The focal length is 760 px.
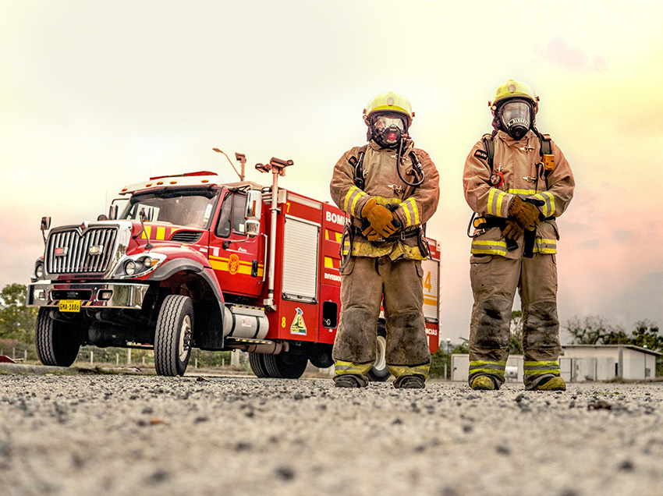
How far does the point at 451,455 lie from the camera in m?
2.15

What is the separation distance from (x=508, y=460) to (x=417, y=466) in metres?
0.29

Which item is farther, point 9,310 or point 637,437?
point 9,310

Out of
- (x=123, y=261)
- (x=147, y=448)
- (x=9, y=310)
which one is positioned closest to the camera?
(x=147, y=448)

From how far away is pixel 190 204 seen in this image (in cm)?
955

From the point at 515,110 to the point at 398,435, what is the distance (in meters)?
4.40

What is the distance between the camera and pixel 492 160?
6250mm

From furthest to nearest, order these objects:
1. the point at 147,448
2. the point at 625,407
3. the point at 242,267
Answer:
the point at 242,267, the point at 625,407, the point at 147,448

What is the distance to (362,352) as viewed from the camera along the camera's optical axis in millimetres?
5836

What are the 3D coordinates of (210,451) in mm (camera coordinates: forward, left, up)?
(2203, 349, -588)

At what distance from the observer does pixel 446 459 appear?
2082mm

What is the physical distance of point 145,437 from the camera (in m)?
2.42

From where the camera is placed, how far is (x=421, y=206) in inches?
242

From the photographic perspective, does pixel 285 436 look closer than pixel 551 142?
Yes

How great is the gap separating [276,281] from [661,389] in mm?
4950

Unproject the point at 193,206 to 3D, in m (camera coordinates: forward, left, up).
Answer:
(9.53, 1.72, 0.52)

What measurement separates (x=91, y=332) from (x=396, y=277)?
4232 mm

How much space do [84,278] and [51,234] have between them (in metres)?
0.96

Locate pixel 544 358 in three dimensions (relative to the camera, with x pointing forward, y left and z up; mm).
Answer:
(5922, -1660, -859)

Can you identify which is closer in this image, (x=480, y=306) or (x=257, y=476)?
(x=257, y=476)

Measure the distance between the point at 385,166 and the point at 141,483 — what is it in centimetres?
472

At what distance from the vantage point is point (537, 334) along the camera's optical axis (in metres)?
5.98

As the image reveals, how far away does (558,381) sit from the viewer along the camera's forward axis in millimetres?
5781
